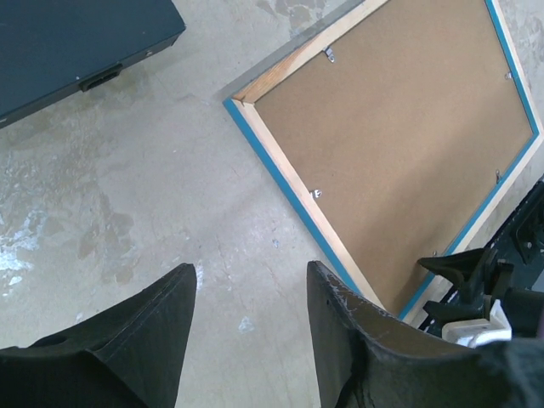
Check which of the spot at (87,348) and the spot at (204,201) is farther from the camera. Use a full sentence. -> Measured from the camera, the farther of the spot at (87,348) and the spot at (204,201) is the spot at (204,201).
I'd like the distance from the camera to the spot at (534,205). Use a full sentence. -> The distance from the camera to the spot at (534,205) is 59.5 centimeters.
Can you tell how far the spot at (46,235) is from the camera? Use a full sentence. -> The distance between the camera and the spot at (46,235) comes out to 27.1 centimeters.
Ranking the spot at (186,178) and the spot at (543,122) by distance from the camera, which comes out farther? Use a full sentence. -> Given the spot at (186,178) and the spot at (543,122), the farther one from the lens is the spot at (543,122).
How far off is the spot at (186,178) from the spot at (395,213)? Use a full sentence. -> Measured point to point, the spot at (395,213) and the spot at (186,178) are 25.9 centimeters apart.
Let me check the distance from the spot at (543,122) to the spot at (204,201). Use a full sentence. -> The spot at (543,122) and the spot at (204,201) are 61.6 centimeters apart.
Depth of the spot at (395,213) from the viewer? Tell me briefly. -> The scene depth at the spot at (395,213) is 44.5 centimeters.
